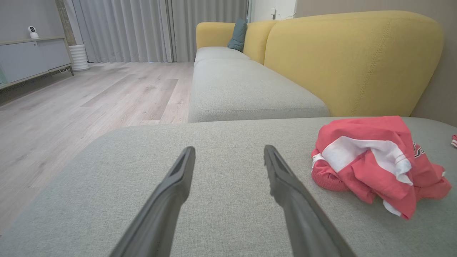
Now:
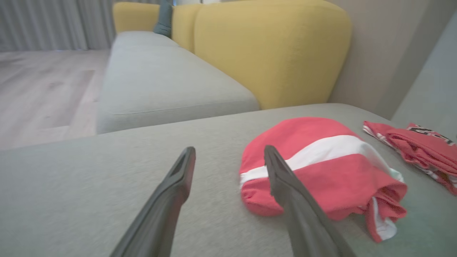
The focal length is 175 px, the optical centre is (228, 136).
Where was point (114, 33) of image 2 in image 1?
[195, 49]
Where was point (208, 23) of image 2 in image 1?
[282, 37]
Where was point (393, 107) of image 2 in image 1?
out of view
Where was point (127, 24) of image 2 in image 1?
[206, 41]
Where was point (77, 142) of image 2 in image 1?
[189, 124]
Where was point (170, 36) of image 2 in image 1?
[242, 50]
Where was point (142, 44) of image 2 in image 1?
[220, 57]
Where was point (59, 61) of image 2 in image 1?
[152, 71]
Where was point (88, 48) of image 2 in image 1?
[172, 61]
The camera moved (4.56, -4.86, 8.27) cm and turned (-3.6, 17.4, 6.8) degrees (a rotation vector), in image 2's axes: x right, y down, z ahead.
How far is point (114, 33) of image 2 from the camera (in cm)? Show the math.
Match in image 1: (195, 49)
Lens distortion: small
Without the rotation = (195, 49) rotated by (3.6, -17.4, -6.8) degrees = (119, 31)
Shift in x = 119 - 114 = 5 px, too small to triangulate
Depth ≈ 285.2 cm
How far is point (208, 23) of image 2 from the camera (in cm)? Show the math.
Match in image 1: (282, 37)
Lens distortion: small
Without the rotation = (282, 37) rotated by (3.6, -17.4, -6.8) degrees = (216, 23)
Shift in x = 216 - 208 = 8 px, too small to triangulate
Depth ≈ 111.6 cm
